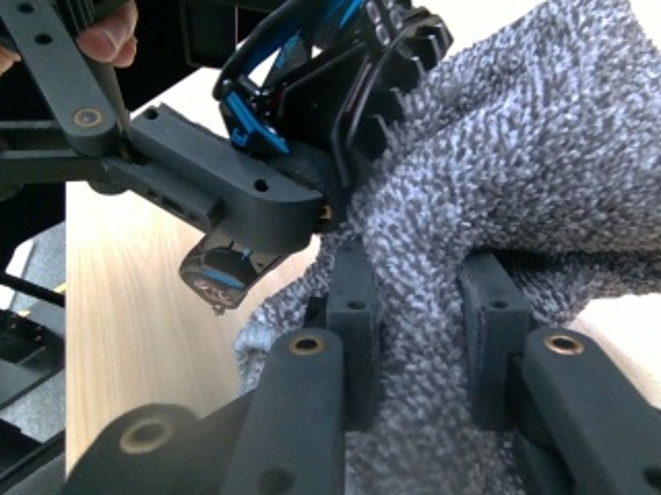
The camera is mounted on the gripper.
Q: Give me the range from the camera to point (166, 372). Roughly is fine. Say it as you would aloud.
A: twenty-seven centimetres
Q: distance camera point (108, 246)
Roughly is fine. Say it as you would aloud.
A: thirty-seven centimetres
Q: What depth does the camera see point (319, 289) at? Roughly is fine. Say it as you would aloud.
A: ten centimetres
Q: Point (407, 364) — depth? Roughly is fine. Say it as you would aloud.
A: eight centimetres
Q: Along the viewing direction, how far away is point (370, 159)? Roughly is fine. Say it as you would aloud.
A: ten centimetres
